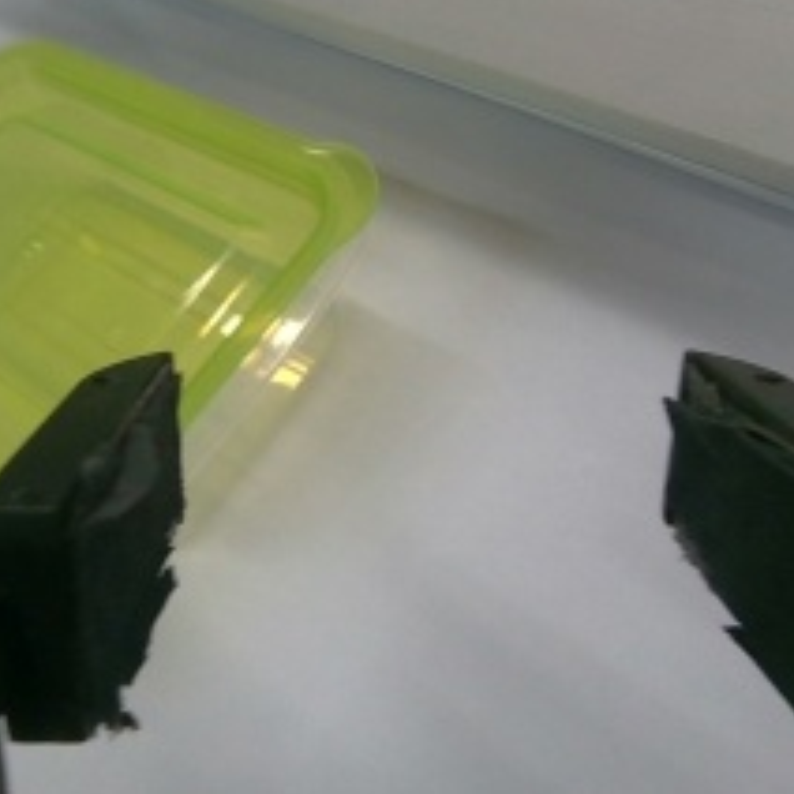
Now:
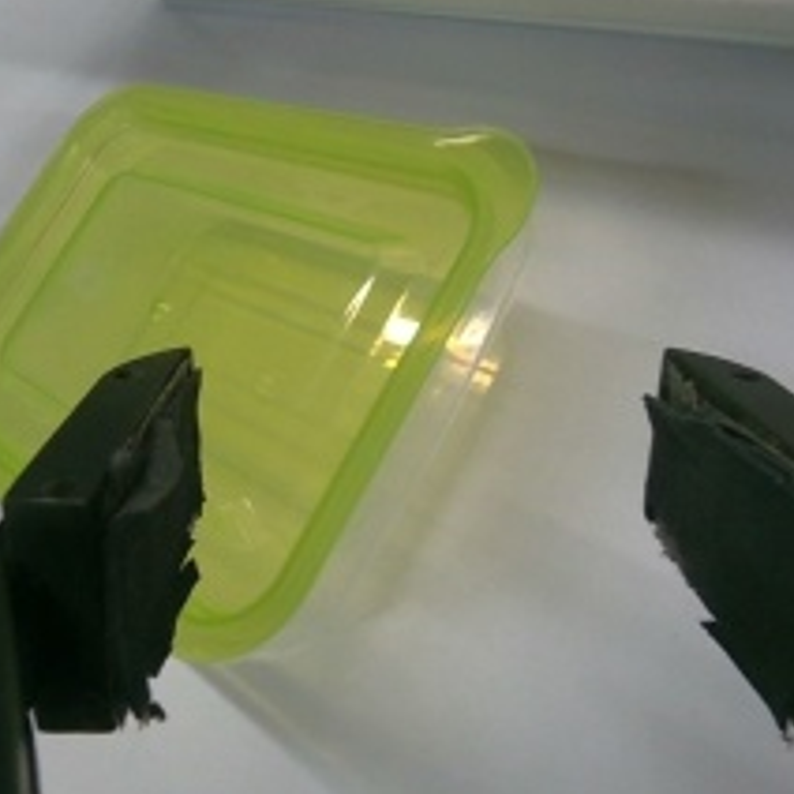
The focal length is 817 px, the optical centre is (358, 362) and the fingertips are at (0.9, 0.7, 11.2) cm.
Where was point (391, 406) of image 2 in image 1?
[220, 368]
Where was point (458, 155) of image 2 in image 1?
[318, 163]
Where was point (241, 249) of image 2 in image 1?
[111, 210]
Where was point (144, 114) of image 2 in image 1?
[43, 68]
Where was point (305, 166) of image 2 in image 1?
[185, 146]
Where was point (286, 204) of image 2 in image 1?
[161, 176]
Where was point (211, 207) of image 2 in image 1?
[91, 167]
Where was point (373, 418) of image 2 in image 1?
[202, 376]
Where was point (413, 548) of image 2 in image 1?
[224, 494]
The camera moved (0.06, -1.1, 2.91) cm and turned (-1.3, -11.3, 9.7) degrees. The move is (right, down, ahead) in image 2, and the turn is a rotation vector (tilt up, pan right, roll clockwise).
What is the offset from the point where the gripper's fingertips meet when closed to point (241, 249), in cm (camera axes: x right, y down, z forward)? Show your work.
Same point in image 1: (111, 210)
Lens distortion: small
Without the rotation = (111, 210) rotated by (1.3, 11.3, -9.7) degrees = (255, 226)
Disparity in y = 226 - 249 = -23 px
Pixels from centre = 226 - 362 = -136 px
Depth = (focal length * move down - pixels from centre * move ahead) / disparity = (817 * (-1.1) - (-136) * 2.91) / (-23) = (-898.7 - (-395.76)) / (-23) = -502.94 / (-23) = 21.9 cm
Right of the camera = (x - centre x) * depth / focal length = (241 - 358) * 21.9 / 817 = -3.1 cm
Down from the camera = (y - centre y) * depth / focal length = (249 - 362) * 21.9 / 817 = -3.0 cm
From the fingertips = (right, down, depth) - fingertips = (-3.1, -3.0, 21.9) - (0.9, 0.7, 11.2) = (-4.0, -3.7, 10.7) cm
Is that point where the fingertips would close? no
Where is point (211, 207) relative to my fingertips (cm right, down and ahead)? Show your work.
Same point in image 1: (91, 167)
Lens distortion: small, but the parallax is too slight for a reliable depth
Depth ~ 21.6 cm
Right of the camera = (x - centre x) * depth / focal length = (211 - 358) * 21.6 / 817 = -3.9 cm
Down from the camera = (y - centre y) * depth / focal length = (207 - 362) * 21.6 / 817 = -4.1 cm
From the fingertips = (right, down, depth) - fingertips = (-3.9, -4.1, 21.6) - (0.9, 0.7, 11.2) = (-4.8, -4.8, 10.4) cm
Is that point where the fingertips would close? no
